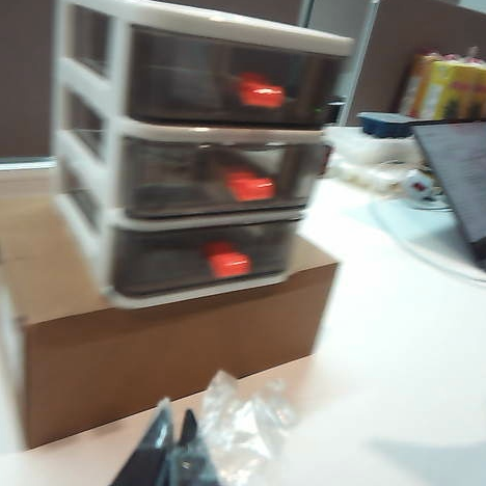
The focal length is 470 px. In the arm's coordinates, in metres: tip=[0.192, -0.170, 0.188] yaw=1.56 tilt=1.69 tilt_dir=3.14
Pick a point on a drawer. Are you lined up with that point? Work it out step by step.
Drawer: pixel (186, 78)
Where the gripper would land, going straight down: below the image
Error right in the image ≈ -0.017 m
Error up in the image ≈ 0.174 m
Image right, in the arm's axes = (cos(yaw), sin(yaw)) = (cos(1.56), sin(1.56)) = (0.011, 1.000)
Image up, in the arm's axes = (-sin(yaw), cos(yaw)) = (-1.000, 0.011)
Move = error right × image right + error up × image up = -0.017 × (0.011, 1.000) + 0.174 × (-1.000, 0.011) = (-0.174, -0.015) m
Target = tip + move = (0.192, -0.170) + (-0.174, -0.015) = (0.018, -0.185) m
Distance to move = √((-0.174)² + (-0.015)²) = 0.175 m
Lined up (within 0.02 m)? 0.175 ≥ 0.02, so no
